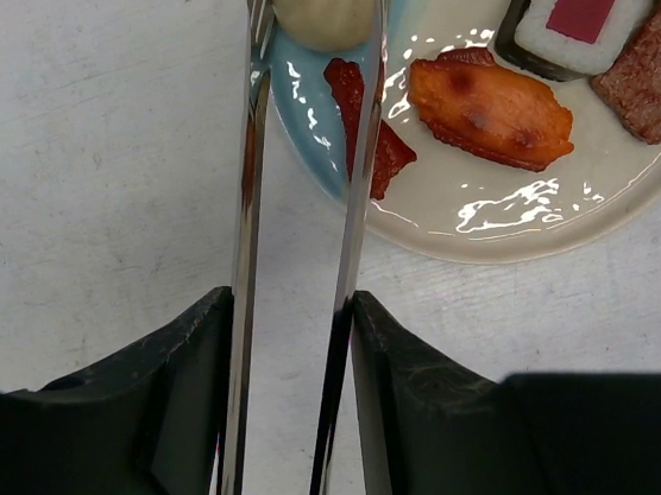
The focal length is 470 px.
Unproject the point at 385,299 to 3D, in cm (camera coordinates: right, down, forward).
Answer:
(2.9, 2.7, 24.8)

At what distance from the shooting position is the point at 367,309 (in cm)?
12.2

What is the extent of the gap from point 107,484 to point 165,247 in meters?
0.20

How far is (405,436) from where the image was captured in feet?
0.22

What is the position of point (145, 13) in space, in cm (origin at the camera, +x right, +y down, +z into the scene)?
(-9.0, -11.4, 22.1)

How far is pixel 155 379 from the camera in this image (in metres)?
0.08

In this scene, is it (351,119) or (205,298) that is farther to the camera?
(351,119)

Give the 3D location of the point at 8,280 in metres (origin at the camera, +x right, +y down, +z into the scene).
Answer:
(-0.183, 0.019, 0.255)

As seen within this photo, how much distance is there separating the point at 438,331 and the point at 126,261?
6.78 inches

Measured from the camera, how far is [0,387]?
0.27 m

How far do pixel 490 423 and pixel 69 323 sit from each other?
0.27 meters

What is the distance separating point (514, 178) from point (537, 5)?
0.08 m

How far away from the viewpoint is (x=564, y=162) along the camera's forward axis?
0.738ft

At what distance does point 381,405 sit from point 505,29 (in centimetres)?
17.8

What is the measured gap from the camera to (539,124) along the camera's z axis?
19.9 cm

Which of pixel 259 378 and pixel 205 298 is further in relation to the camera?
pixel 259 378

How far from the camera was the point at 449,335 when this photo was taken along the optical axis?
250 mm

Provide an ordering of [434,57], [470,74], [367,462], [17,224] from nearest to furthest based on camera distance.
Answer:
[367,462] < [470,74] < [434,57] < [17,224]

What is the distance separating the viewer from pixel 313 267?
24.5 centimetres

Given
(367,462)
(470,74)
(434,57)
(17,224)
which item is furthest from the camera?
(17,224)

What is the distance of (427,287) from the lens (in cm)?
24.5

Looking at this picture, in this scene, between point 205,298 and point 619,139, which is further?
point 619,139

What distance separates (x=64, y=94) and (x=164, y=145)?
0.189ft
